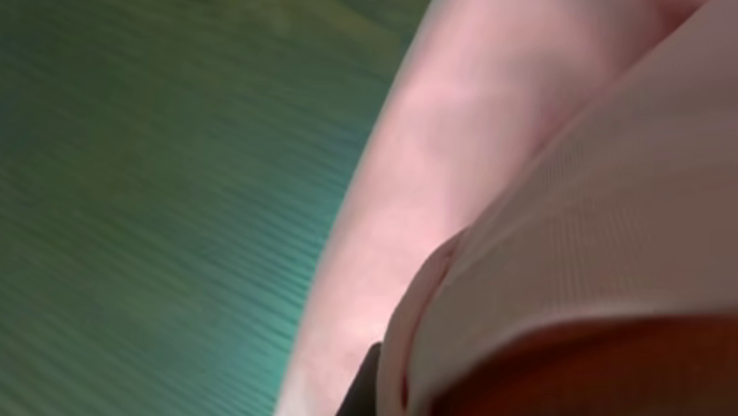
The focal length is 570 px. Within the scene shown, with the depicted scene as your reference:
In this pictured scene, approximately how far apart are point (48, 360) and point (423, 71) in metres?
0.176

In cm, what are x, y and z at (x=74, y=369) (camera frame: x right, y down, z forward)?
(-10.5, 5.8, 21.9)

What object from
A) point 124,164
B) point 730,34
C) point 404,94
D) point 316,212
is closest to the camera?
point 730,34

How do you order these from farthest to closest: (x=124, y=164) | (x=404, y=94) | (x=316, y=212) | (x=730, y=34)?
(x=124, y=164) → (x=316, y=212) → (x=404, y=94) → (x=730, y=34)

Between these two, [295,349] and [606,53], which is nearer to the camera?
[606,53]

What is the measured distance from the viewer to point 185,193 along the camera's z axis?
18.8 cm

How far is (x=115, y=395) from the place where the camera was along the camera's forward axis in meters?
0.215

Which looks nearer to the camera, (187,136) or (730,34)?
(730,34)

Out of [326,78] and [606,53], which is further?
[326,78]

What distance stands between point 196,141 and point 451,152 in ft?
0.272

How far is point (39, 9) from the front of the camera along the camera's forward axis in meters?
0.196

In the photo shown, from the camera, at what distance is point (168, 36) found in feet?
0.592

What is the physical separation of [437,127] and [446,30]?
25 millimetres

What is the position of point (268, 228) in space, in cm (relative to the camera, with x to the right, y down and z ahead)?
(-3.0, 0.6, 18.0)

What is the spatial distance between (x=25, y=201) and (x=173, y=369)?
0.262 feet

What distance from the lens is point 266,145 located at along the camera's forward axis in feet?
0.574

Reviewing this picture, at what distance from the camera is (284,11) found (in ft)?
0.541

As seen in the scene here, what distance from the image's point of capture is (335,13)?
0.160 m

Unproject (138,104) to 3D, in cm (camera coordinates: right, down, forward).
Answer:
(-7.3, -3.3, 18.9)

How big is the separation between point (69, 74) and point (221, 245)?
7.7 cm

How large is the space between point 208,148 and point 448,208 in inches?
3.12

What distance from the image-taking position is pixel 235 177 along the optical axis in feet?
0.593

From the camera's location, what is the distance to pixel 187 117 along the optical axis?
7.21 inches
